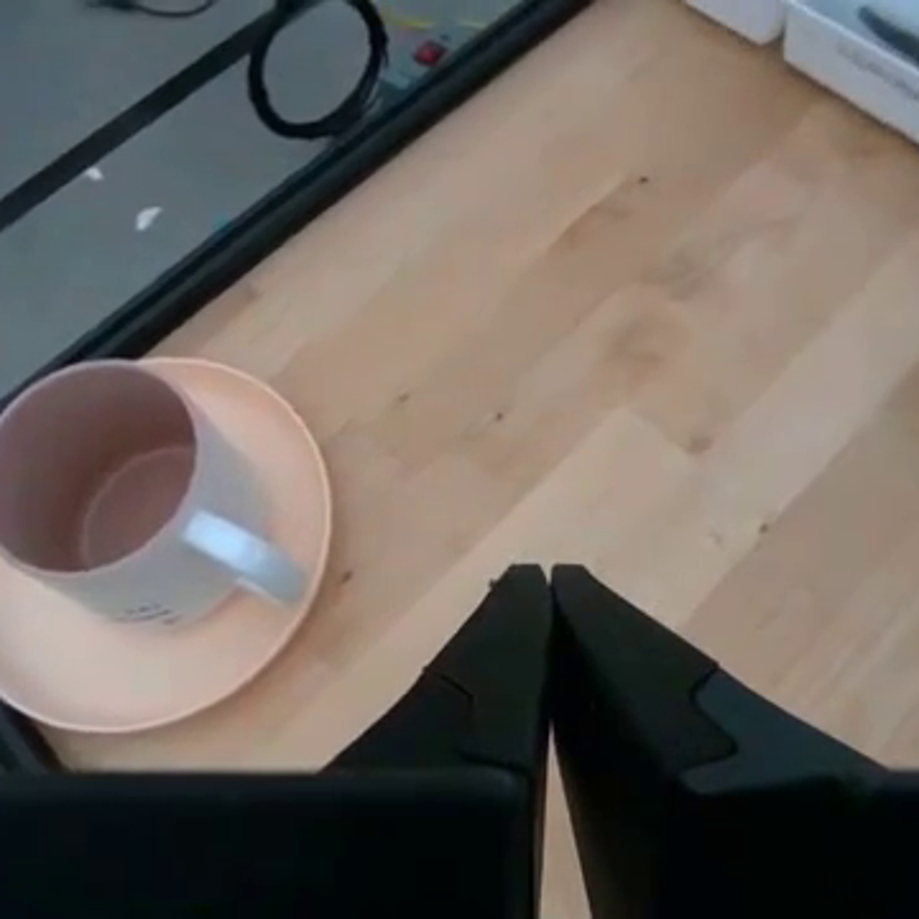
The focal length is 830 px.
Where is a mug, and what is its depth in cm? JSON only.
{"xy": [118, 496], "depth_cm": 41.0}
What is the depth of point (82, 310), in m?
1.554
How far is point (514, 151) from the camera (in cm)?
49.0
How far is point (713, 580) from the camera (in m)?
0.384
